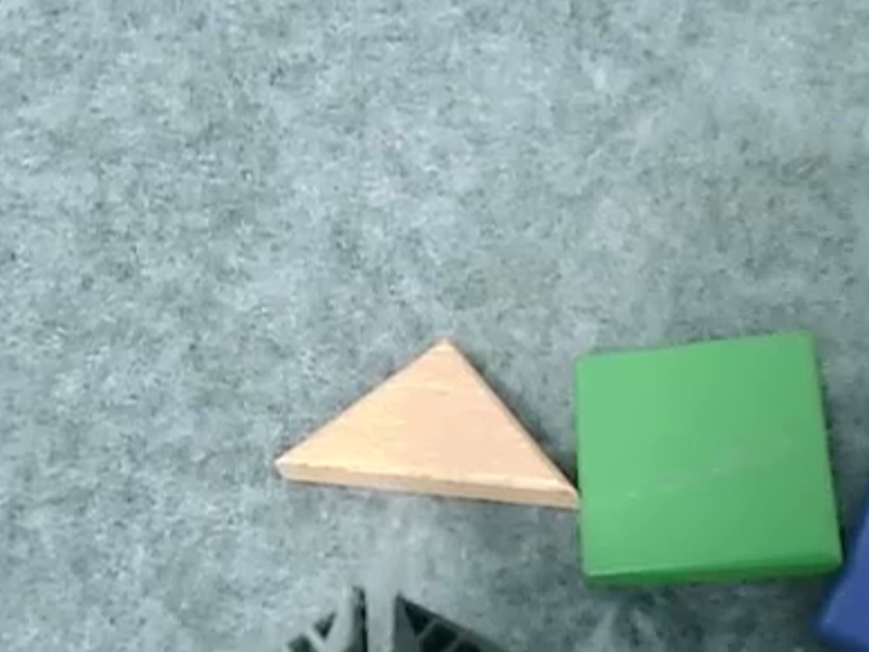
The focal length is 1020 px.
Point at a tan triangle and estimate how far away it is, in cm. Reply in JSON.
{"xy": [433, 440], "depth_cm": 16.6}
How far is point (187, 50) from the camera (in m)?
0.20
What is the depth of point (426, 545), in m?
0.17
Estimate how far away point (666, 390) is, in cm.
15.5
